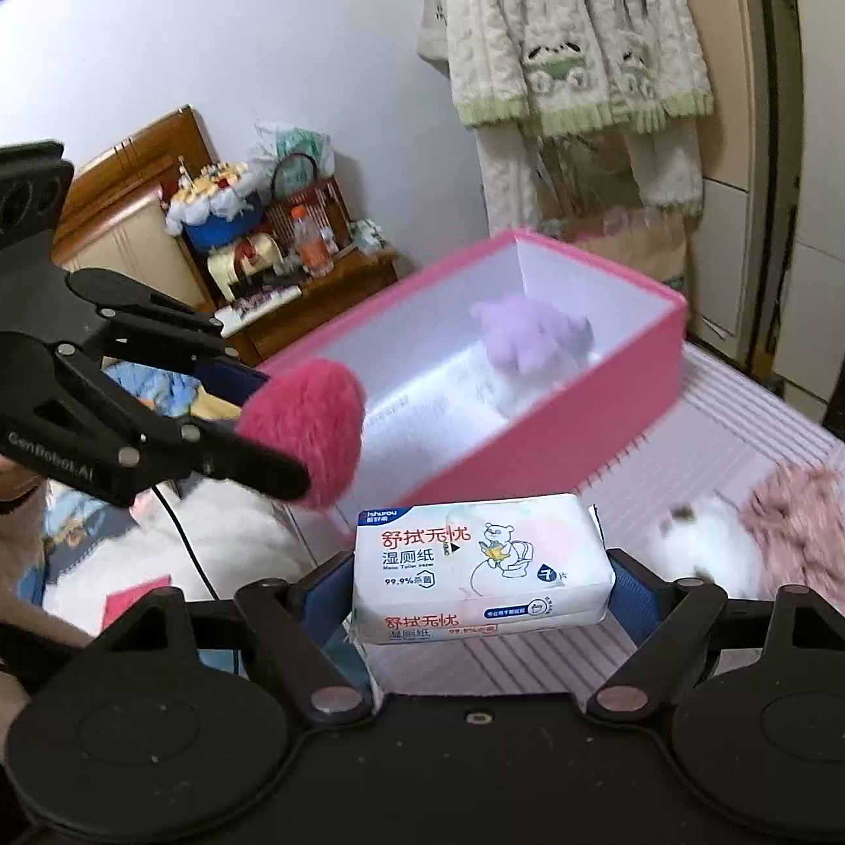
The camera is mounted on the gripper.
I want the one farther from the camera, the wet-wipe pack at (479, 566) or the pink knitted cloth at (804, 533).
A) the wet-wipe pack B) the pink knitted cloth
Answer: B
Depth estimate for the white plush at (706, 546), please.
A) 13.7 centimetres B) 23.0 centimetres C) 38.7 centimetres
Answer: B
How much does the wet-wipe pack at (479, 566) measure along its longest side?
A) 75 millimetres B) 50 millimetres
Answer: A
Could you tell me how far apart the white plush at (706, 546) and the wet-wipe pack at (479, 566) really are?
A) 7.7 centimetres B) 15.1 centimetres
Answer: B
